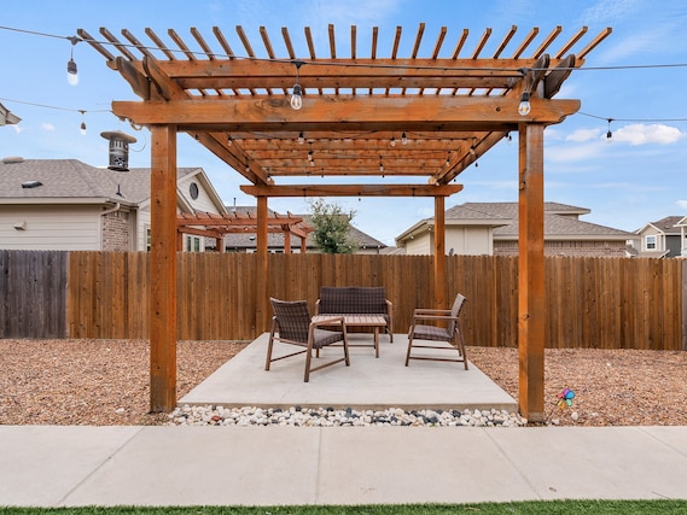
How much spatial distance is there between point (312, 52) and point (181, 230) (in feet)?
27.2

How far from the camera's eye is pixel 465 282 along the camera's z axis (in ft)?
23.1

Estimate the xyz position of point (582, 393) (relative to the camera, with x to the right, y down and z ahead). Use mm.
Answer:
(2695, 1536, 4266)

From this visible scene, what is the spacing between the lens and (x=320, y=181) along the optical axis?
10.1m

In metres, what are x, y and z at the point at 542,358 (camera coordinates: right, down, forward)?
(1.87, 0.95, 3.56)

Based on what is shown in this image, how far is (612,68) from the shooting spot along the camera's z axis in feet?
11.6

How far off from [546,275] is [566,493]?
498cm

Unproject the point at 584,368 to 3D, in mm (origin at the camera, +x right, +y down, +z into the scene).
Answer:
(3444, 1582, 5395)

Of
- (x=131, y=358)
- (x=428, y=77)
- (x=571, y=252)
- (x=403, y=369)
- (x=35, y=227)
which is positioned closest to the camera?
(x=428, y=77)

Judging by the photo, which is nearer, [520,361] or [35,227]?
[520,361]

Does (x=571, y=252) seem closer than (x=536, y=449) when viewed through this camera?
No

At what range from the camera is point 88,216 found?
9.65 meters

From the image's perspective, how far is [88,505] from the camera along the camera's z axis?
2.30m

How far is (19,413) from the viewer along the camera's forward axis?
3883 millimetres

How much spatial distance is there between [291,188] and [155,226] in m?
3.74

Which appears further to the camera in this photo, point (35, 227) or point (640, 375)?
point (35, 227)

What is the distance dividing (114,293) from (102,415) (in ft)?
14.3

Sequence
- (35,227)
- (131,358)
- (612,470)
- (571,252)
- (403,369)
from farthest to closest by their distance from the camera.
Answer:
1. (571,252)
2. (35,227)
3. (131,358)
4. (403,369)
5. (612,470)

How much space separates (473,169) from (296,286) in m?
3.84

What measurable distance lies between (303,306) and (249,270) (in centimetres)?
316

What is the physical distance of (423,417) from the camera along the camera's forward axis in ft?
11.7

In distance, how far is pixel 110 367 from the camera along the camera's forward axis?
217 inches

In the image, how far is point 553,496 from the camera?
7.60 ft
